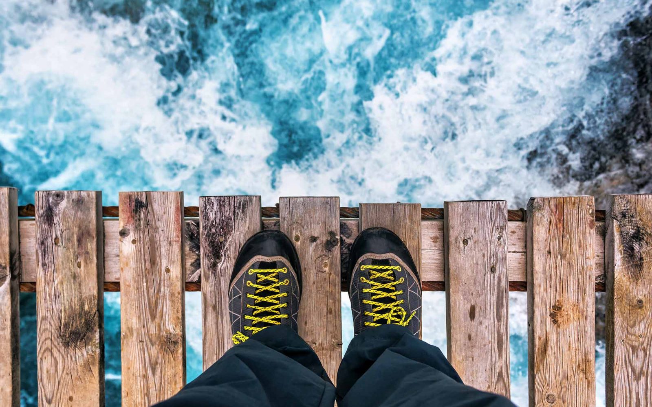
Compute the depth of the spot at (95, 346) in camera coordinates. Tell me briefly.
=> Somewhere near 552 mm.
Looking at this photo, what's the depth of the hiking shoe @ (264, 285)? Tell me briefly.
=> It's roughly 562 mm from the lens.
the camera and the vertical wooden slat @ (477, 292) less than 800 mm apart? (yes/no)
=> yes
